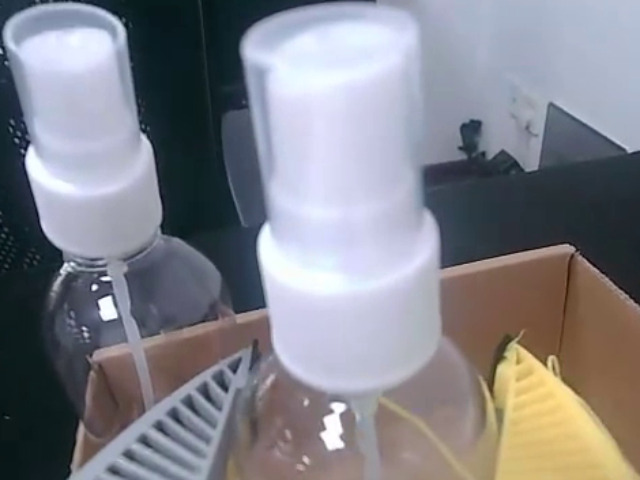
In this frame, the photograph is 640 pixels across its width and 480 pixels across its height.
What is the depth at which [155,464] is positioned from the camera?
0.298 ft

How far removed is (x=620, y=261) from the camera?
0.297 m

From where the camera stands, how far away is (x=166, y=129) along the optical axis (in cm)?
34.7

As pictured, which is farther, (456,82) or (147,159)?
(456,82)

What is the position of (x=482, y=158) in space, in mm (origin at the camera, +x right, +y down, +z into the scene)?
(485, -243, 1847)

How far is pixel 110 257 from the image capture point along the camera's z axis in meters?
0.125

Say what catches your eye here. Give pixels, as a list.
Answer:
- capped spray bottle (346, 416)

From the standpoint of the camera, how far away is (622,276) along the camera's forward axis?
0.287 meters

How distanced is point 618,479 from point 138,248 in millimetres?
95

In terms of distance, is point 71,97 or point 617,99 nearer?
point 71,97

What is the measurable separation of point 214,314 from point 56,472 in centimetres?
12.7

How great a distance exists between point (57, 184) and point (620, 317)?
6.42 inches

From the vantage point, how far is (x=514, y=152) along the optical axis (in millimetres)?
1664

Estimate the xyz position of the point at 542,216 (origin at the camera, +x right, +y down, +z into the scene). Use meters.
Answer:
(0.120, -0.012, 0.332)

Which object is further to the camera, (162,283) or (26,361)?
(26,361)

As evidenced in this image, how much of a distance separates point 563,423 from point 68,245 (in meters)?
0.096

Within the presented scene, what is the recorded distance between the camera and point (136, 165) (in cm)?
11.9

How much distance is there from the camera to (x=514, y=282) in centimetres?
20.6
